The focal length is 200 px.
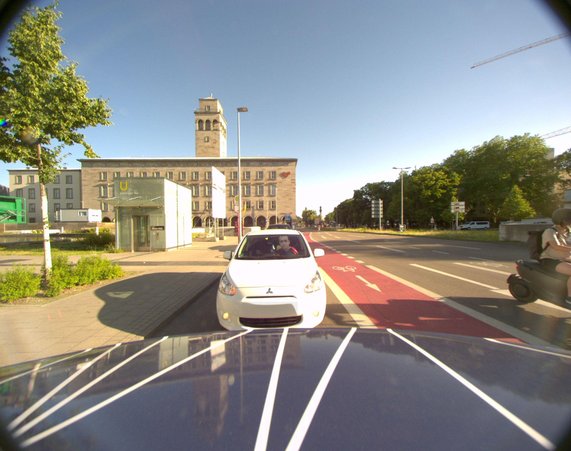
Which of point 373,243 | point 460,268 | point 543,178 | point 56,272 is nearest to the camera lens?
point 56,272

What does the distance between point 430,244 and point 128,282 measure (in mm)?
16924

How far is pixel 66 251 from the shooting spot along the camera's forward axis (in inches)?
459

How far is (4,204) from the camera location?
45.0 meters

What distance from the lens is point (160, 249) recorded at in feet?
37.2

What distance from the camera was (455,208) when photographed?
3112cm

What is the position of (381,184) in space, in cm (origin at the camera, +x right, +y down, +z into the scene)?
(3465, -1577, 7287)

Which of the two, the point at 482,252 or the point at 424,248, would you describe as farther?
the point at 424,248

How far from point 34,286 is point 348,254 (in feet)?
35.5

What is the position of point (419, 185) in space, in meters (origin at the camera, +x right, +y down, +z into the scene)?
(35.44, -11.16, 53.30)

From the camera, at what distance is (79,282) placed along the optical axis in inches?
191

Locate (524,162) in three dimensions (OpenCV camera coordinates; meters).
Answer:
(62.40, -17.07, 52.61)

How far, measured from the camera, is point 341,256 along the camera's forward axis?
10.4 meters

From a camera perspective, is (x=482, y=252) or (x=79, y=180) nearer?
(x=482, y=252)

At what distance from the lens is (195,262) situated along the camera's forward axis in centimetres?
880

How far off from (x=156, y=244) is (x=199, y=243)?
662cm

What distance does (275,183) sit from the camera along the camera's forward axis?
183 feet

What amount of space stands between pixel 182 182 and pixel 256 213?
22084 millimetres

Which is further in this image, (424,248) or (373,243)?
(373,243)

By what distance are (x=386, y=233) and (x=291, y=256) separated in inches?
978

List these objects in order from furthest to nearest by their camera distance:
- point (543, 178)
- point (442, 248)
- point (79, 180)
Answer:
point (79, 180)
point (543, 178)
point (442, 248)

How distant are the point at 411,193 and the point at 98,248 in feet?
226

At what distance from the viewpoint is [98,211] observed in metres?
46.5
